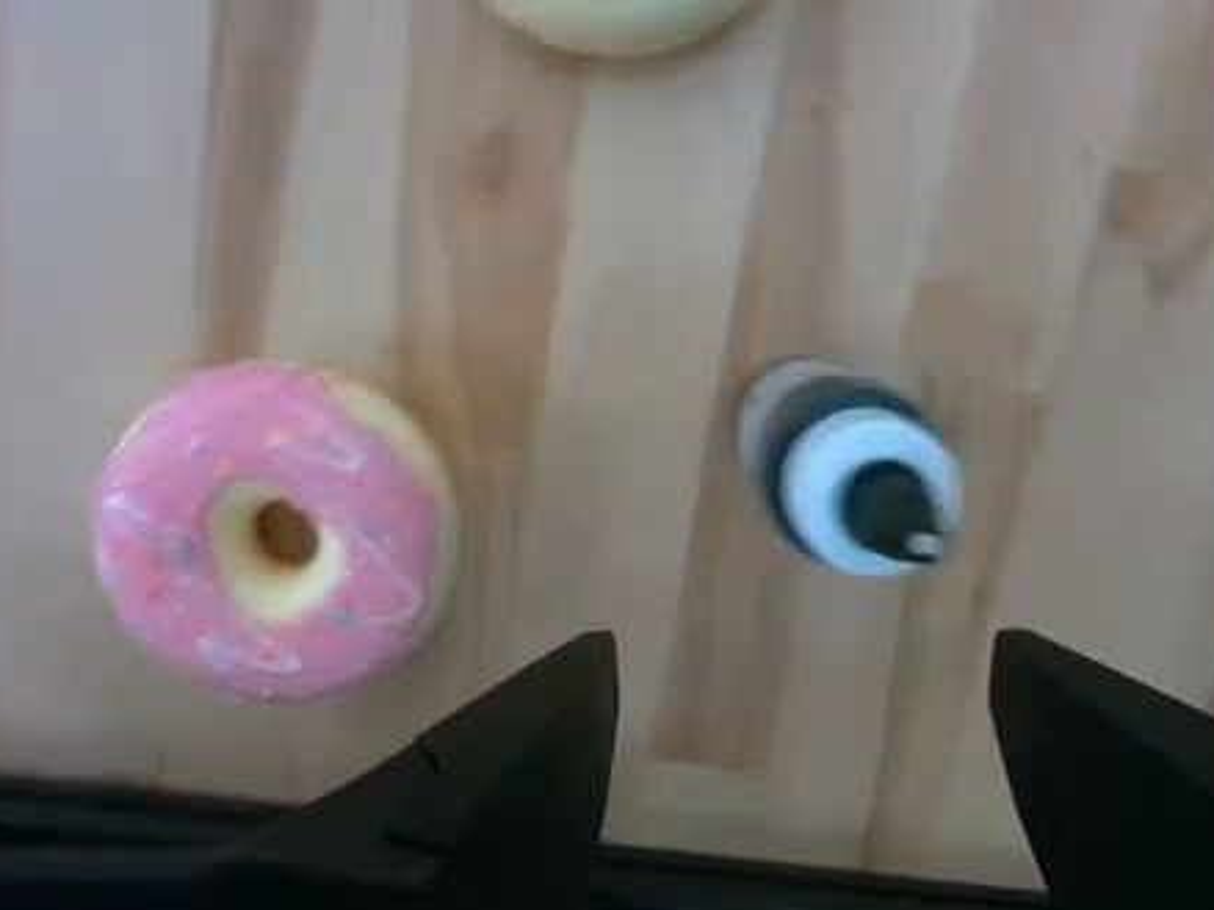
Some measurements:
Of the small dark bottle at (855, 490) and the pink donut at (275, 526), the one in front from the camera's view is the small dark bottle.
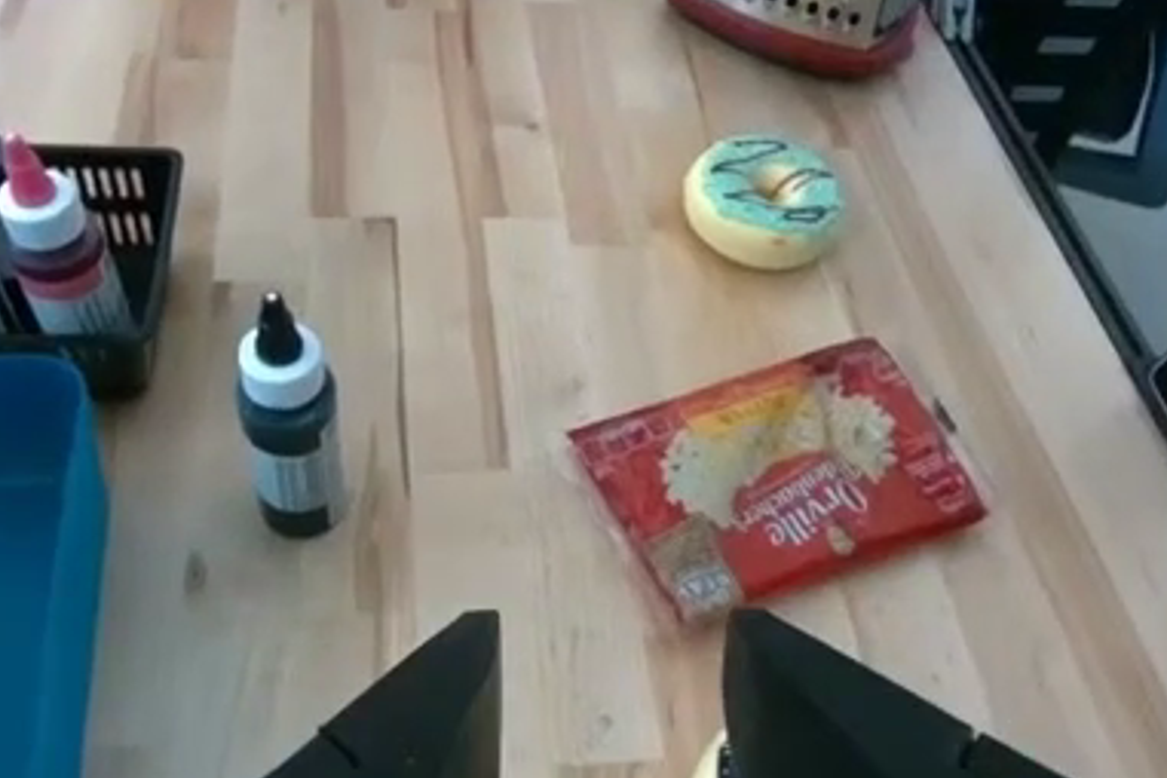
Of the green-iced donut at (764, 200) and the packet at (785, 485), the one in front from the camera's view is the packet.
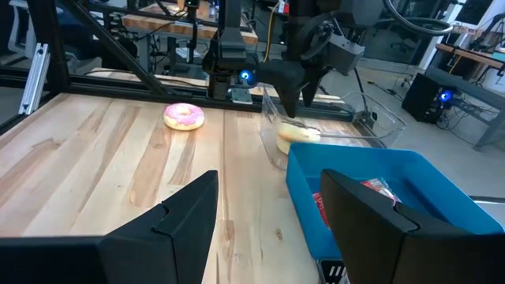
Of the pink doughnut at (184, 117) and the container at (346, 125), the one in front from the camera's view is the pink doughnut.
